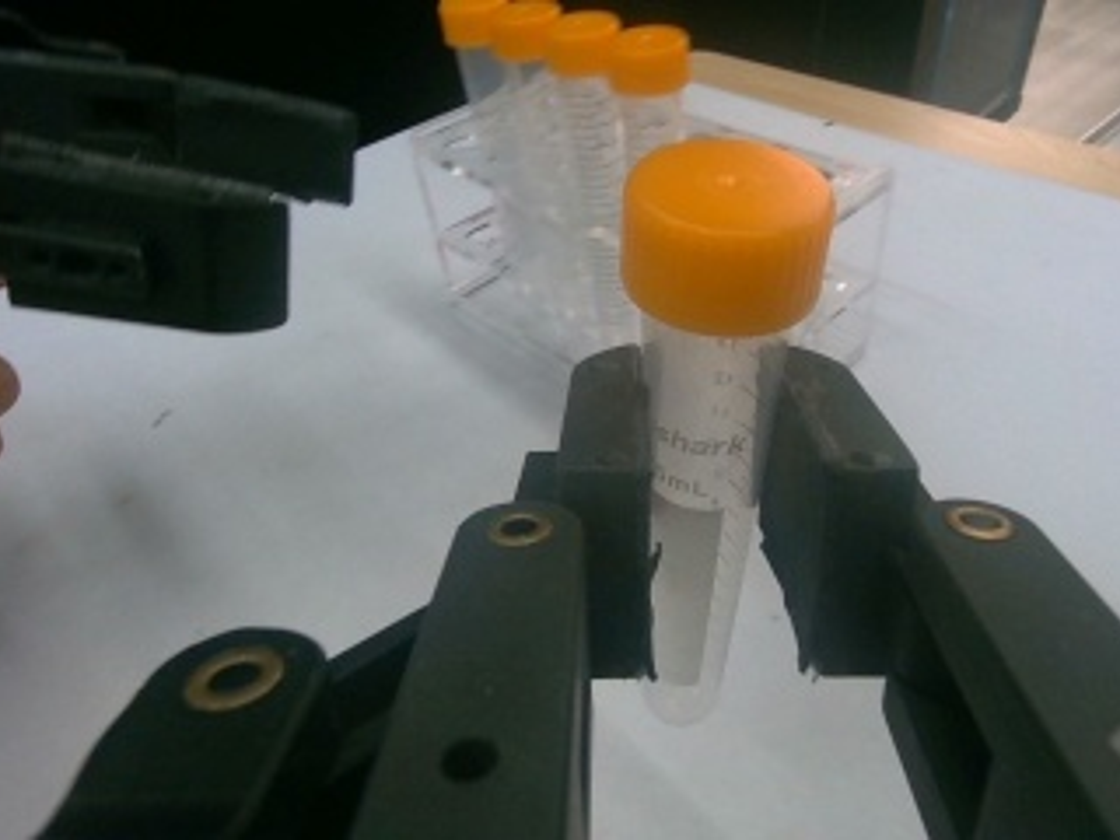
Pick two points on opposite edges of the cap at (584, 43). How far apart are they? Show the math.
True size ≈ 1.7 cm
Opposite edges: (547, 43), (610, 43)
Size in the image = 610 - 547 = 63 px
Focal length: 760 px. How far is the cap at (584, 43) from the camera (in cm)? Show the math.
Distance = focal length * true size / size in the image = 760 * 1.7 / 63 = 20.5 cm
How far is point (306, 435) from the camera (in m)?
0.269
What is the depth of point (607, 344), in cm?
27.3
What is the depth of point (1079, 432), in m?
0.250
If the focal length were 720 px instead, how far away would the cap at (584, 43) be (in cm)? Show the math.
Distance = focal length * true size / size in the image = 720 * 1.7 / 63 = 19.4 cm
